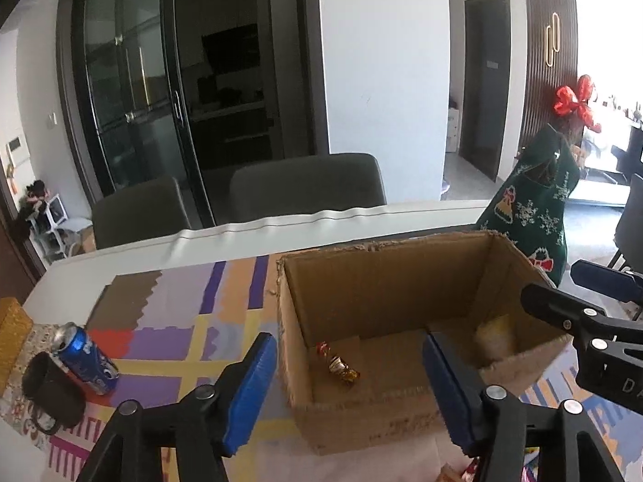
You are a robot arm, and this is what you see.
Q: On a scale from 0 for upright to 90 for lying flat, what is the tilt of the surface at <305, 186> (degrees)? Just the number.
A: 27
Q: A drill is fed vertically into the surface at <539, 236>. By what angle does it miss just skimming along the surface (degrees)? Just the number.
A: 19
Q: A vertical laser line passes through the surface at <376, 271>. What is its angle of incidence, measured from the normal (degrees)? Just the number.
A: 89
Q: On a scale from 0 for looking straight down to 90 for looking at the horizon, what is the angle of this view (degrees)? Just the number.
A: 57
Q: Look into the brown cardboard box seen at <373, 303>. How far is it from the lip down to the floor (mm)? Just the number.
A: 141
